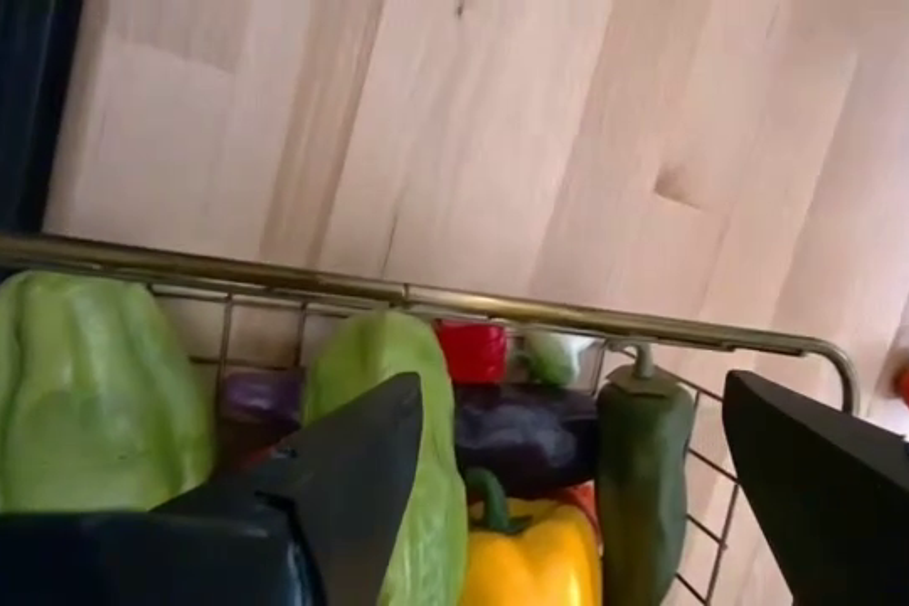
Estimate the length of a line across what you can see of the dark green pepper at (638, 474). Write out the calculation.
Real size: about 3.3 cm
Endpoints: (596, 473), (684, 476)
Apparent size = sqrt((684 - 596)^2 + (476 - 473)^2) = 88 px
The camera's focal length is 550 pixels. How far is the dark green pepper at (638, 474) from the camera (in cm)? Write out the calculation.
Depth = focal length * real size / apparent size = 550 * 3.3 / 88 = 20.6 cm
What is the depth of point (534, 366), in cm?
25.6
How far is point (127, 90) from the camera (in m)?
0.20
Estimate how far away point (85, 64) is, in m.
0.20
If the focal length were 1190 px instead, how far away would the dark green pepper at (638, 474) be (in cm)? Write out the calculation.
Depth = focal length * real size / apparent size = 1190 * 3.3 / 88 = 44.6 cm
